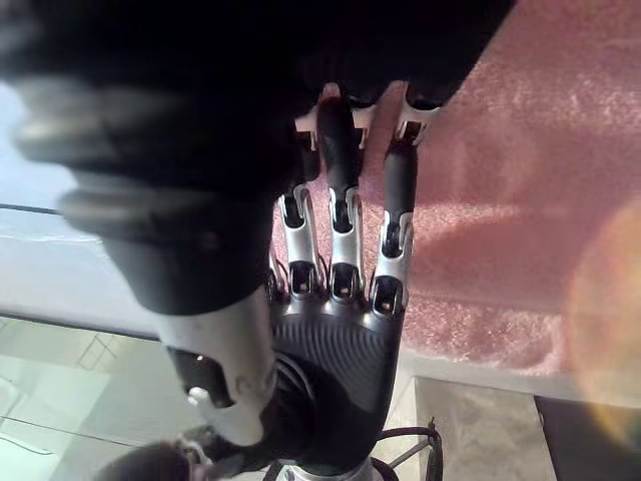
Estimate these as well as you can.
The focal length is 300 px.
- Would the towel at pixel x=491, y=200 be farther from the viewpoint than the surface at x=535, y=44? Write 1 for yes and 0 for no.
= 1
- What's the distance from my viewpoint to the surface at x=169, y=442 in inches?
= 4
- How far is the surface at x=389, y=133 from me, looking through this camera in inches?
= 6
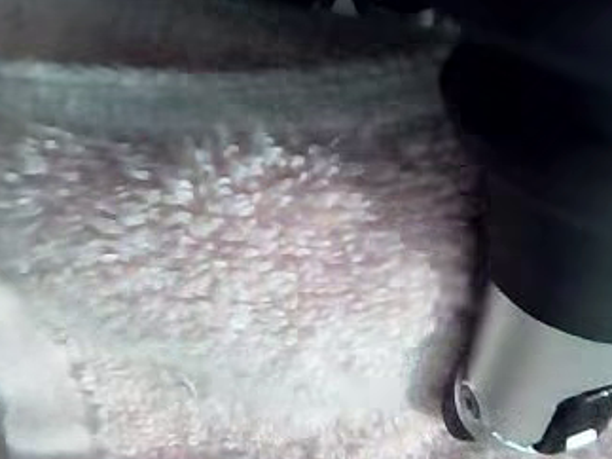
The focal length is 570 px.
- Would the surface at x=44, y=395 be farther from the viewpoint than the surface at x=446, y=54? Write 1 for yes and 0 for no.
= 1
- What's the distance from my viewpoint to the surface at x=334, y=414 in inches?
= 4
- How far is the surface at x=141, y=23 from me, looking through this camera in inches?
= 3
